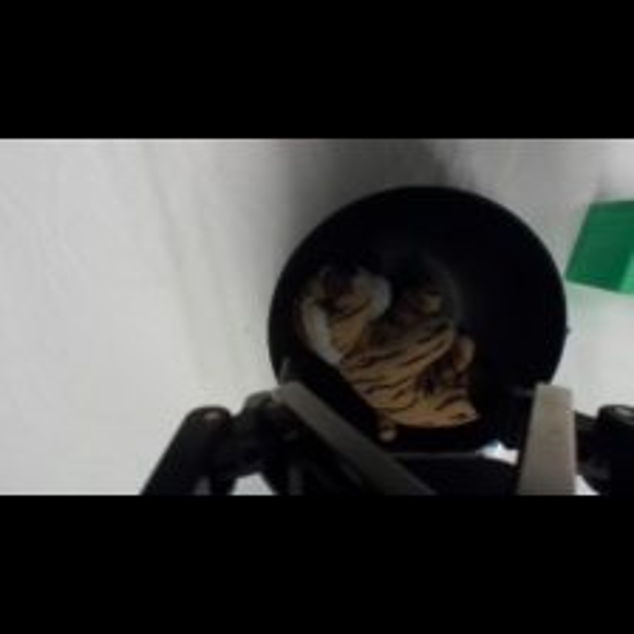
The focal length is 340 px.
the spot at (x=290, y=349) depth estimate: 229 millimeters
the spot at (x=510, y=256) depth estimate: 214 millimeters
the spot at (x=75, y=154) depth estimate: 247 millimeters
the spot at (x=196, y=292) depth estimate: 268 millimeters
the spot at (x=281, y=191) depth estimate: 247 millimeters
